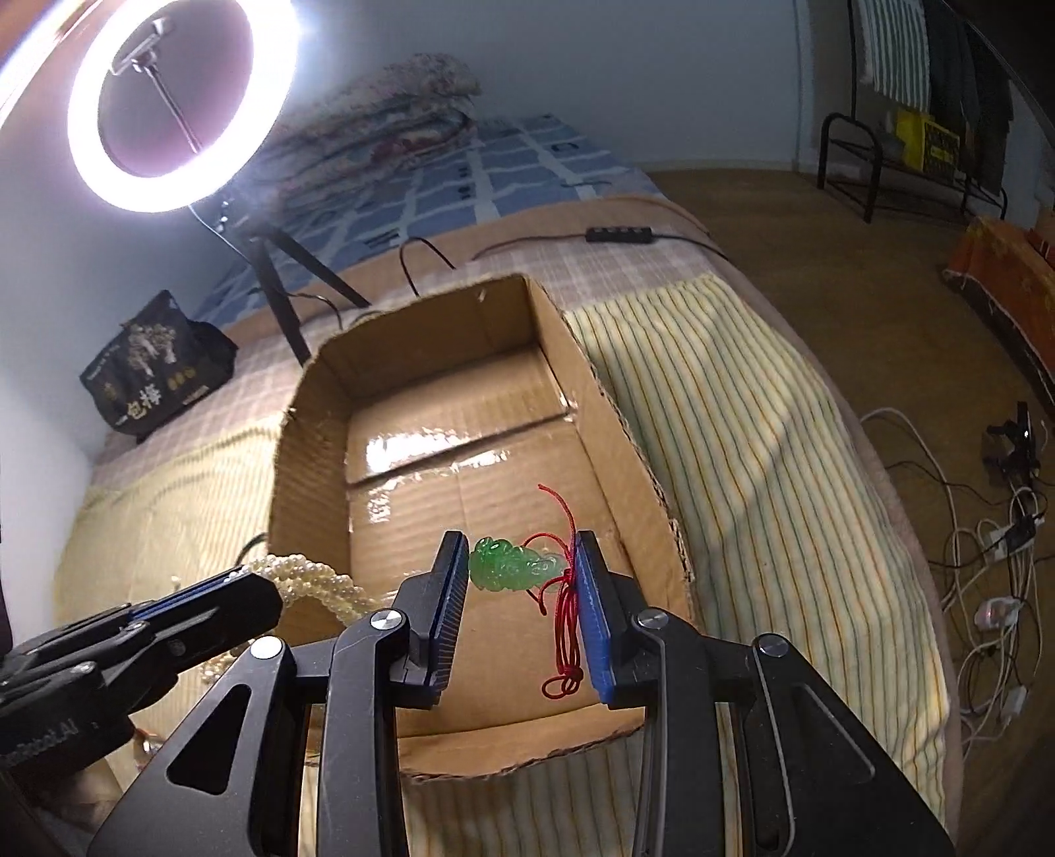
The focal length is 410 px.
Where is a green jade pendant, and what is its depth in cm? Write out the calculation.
Pixel: (500, 566)
Edge pixels: (514, 590), (520, 546)
Size in the image = sqrt((520 - 514)**2 + (590 - 546)**2) = 44 px
Real size ~ 1.4 cm
Depth = focal length * real size / size in the image = 410 * 1.4 / 44 = 13.0 cm
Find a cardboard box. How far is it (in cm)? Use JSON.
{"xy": [430, 418], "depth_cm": 27.4}
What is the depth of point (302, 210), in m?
0.880
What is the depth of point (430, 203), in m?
0.642
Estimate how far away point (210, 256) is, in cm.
77.5
